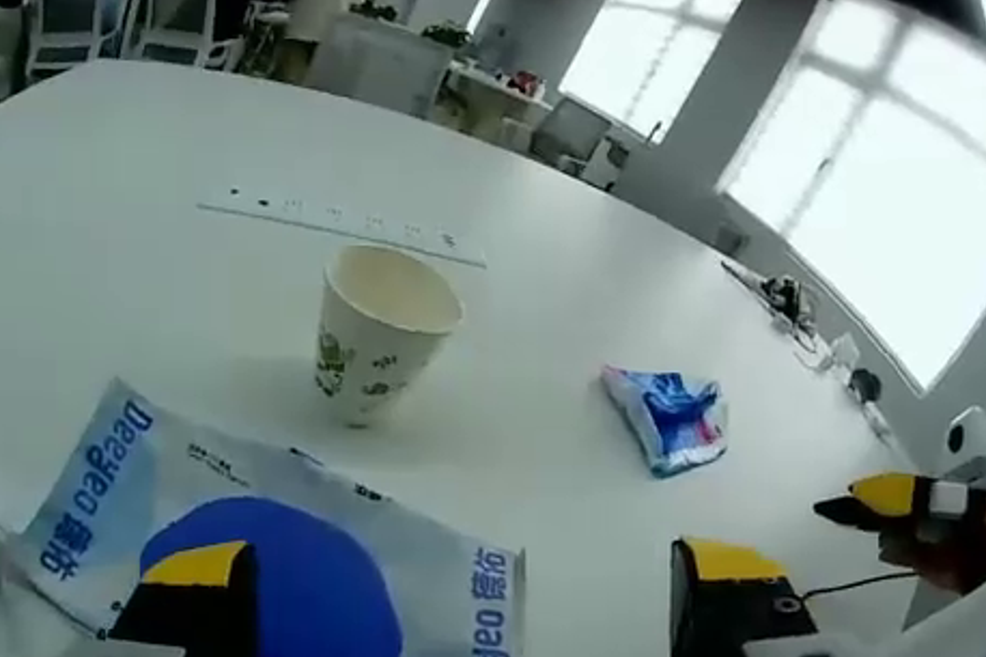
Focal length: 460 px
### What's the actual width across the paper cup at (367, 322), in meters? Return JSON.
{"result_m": 0.06}

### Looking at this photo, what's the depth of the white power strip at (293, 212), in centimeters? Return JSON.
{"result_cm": 39}

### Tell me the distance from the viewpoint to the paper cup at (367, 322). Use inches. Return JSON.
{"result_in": 8}

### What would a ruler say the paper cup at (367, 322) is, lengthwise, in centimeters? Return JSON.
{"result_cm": 9}

